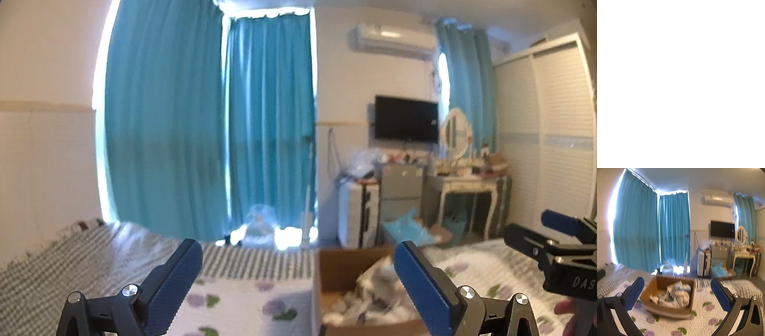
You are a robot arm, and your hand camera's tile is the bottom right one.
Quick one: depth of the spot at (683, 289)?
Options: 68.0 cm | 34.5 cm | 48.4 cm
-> 34.5 cm
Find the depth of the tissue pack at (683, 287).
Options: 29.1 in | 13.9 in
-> 13.9 in
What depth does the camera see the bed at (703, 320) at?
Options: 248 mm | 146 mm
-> 248 mm
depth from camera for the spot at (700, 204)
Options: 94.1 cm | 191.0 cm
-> 191.0 cm
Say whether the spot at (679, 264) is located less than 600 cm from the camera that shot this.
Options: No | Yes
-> Yes
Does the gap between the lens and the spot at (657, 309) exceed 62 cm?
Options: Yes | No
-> No
